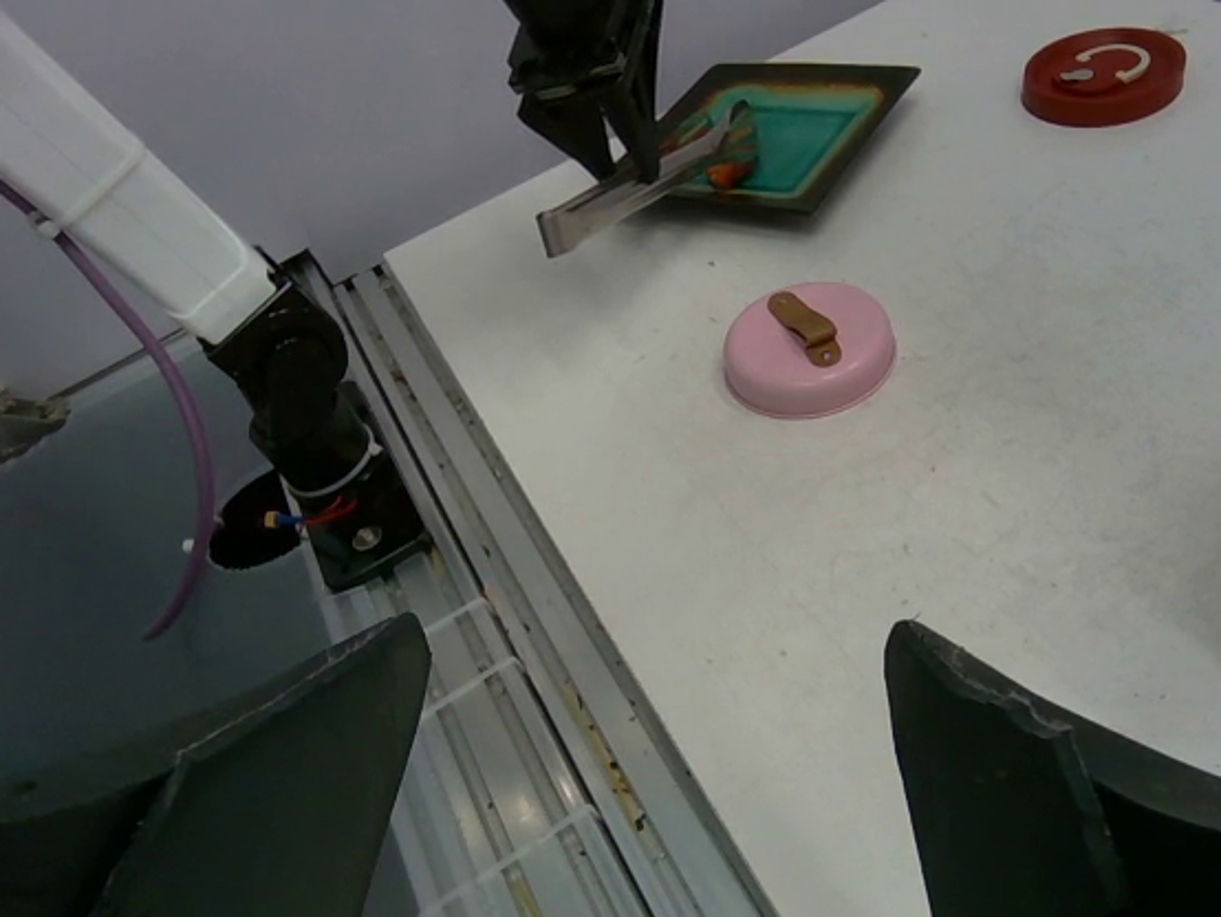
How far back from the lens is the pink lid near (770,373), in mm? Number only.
527
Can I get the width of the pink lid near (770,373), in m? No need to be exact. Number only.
0.10
